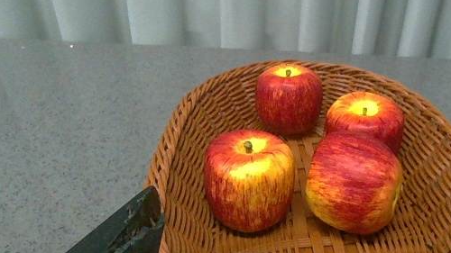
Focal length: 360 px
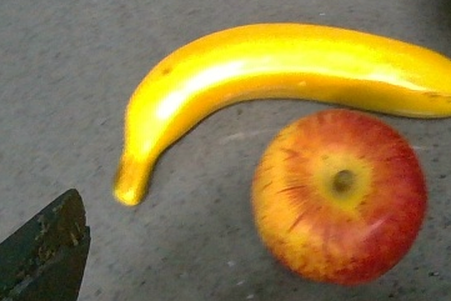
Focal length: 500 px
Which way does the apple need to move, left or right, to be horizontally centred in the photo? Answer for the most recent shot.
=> left
